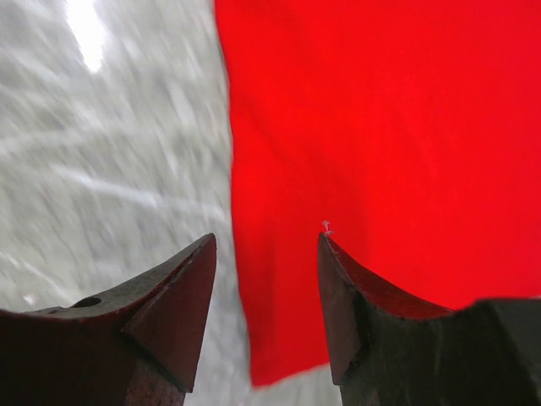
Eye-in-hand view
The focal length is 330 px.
Input: depth of point column 247, row 344
Use centimeters. Roughly is fine.
Output: Approximately 25cm.
Input: Looking from the camera, how much further away is point column 288, row 271 than point column 67, row 128? Use centimeters. Roughly is fine.
Output: Approximately 5cm.
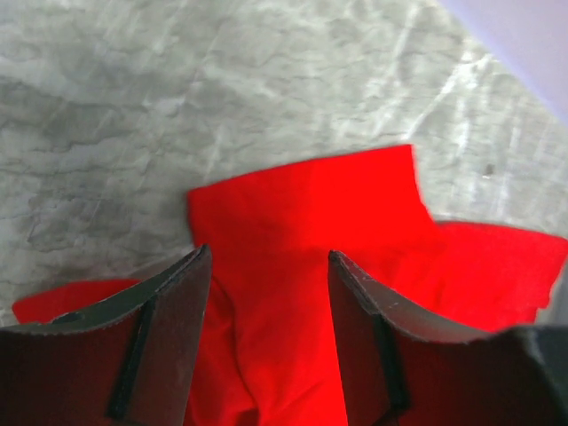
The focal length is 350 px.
Input: depth of point column 278, row 259
Use centimeters. Roughly is fine.
Output: Approximately 19cm.
Input: Looking from the camera, how much further away is point column 333, row 351 than point column 276, row 95? Use centimeters. Roughly is fine.
Output: Approximately 4cm.
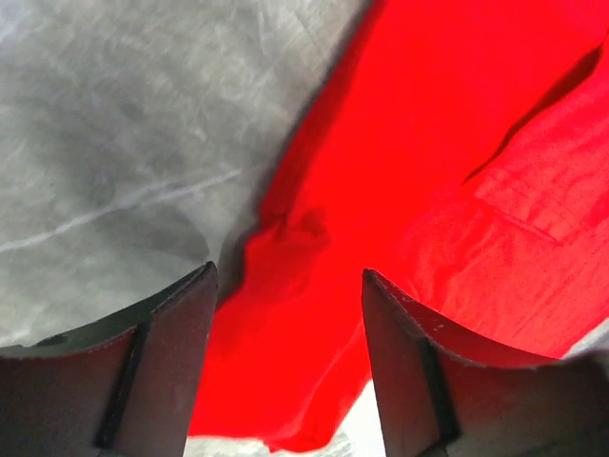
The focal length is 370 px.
Input: depth of point column 139, row 69
Use centimeters. Roughly is fine.
Output: Approximately 10cm.
Input: Looking from the camera, how much further away is point column 510, row 237 than point column 118, row 271? Use centimeters. Roughly is fine.
Output: Approximately 11cm.
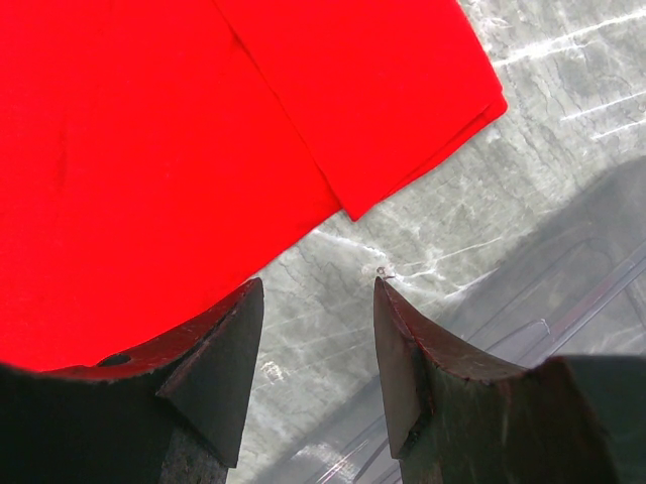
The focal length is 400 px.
Input: depth of point column 341, row 70
Use centimeters. Roughly is fine.
Output: Approximately 19cm.
